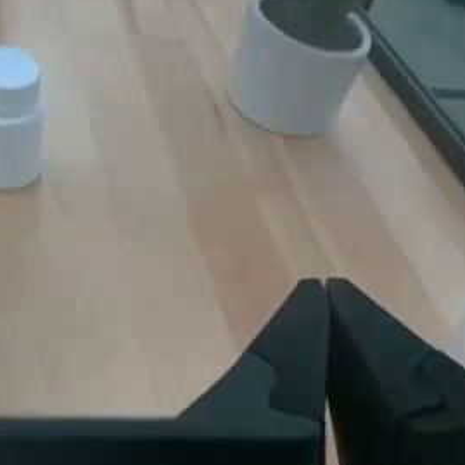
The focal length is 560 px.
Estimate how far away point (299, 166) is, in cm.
40.9
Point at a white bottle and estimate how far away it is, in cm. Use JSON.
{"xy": [2, 75], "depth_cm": 27.2}
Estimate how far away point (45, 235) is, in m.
0.301
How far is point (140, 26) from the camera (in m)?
0.468
